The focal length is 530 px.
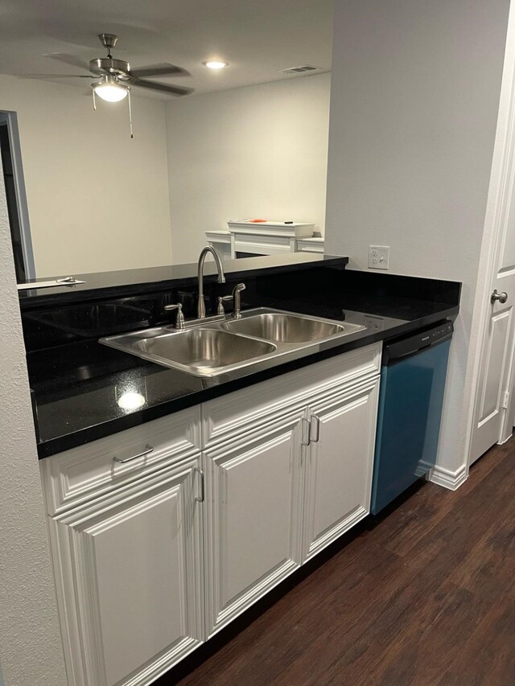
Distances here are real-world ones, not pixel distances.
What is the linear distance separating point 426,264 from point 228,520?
1480 mm

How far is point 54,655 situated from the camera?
3.62ft

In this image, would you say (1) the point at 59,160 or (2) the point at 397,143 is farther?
(1) the point at 59,160

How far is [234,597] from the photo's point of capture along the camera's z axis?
1572mm

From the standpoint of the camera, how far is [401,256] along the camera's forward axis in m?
2.42

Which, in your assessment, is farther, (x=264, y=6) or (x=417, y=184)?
(x=264, y=6)

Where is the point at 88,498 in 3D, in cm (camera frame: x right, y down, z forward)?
(-36, 33, 113)

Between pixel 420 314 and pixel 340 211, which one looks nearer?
pixel 420 314

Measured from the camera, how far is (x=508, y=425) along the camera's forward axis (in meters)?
2.94

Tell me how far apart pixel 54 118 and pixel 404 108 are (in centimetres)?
415

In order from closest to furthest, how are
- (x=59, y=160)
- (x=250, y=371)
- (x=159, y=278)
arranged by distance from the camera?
(x=250, y=371), (x=159, y=278), (x=59, y=160)

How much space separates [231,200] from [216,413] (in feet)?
15.3

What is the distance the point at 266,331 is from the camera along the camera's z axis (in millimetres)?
2156

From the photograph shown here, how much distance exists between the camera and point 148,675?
137 cm

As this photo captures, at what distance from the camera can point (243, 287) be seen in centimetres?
205

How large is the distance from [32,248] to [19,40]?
6.61ft

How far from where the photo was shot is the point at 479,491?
247 cm

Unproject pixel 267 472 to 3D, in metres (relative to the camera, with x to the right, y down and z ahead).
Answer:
(0.03, 0.39, 1.56)

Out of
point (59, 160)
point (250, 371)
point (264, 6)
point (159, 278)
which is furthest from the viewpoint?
point (59, 160)

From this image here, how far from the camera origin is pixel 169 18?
3232 mm

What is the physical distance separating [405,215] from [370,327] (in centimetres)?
71

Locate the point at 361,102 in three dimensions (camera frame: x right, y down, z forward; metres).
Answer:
(0.47, -1.08, 2.36)

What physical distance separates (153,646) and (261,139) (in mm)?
4855
